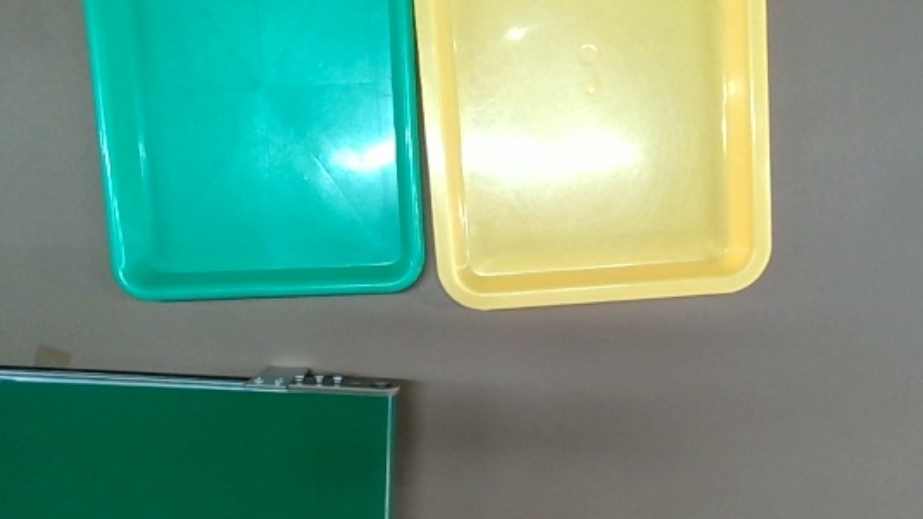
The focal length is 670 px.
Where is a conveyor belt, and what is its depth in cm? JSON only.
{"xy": [150, 462], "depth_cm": 50.7}
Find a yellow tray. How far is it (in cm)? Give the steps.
Pixel: (589, 93)
Edges: (423, 98), (766, 92)
Apparent span = √((766 - 423)² + (98 - 92)²) = 343 px
True span ≈ 26.5 cm
Depth = focal length · true span / apparent span = 670 · 26.5 / 343 = 51.8 cm
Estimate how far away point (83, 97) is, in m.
0.541
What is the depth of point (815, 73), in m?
0.536
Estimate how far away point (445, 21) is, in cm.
52.6
